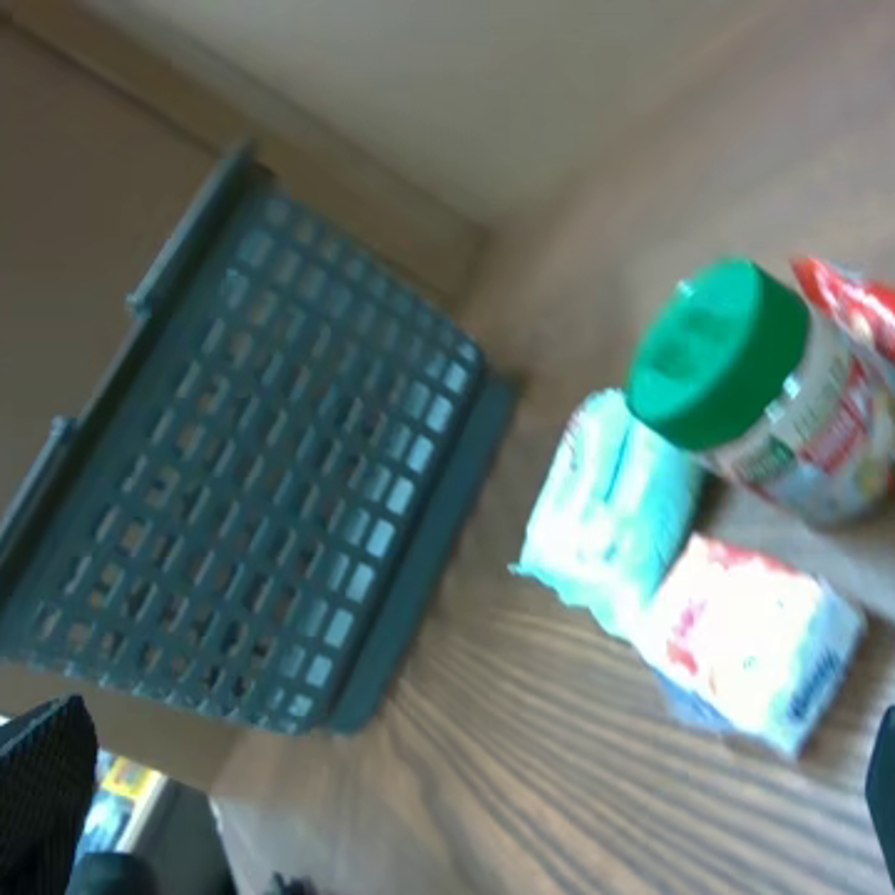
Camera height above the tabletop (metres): 0.21
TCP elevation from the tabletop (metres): 0.16
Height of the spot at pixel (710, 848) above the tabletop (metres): 0.00
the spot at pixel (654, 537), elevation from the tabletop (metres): 0.02
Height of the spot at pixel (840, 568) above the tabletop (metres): 0.00
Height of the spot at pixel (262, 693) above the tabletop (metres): 0.08
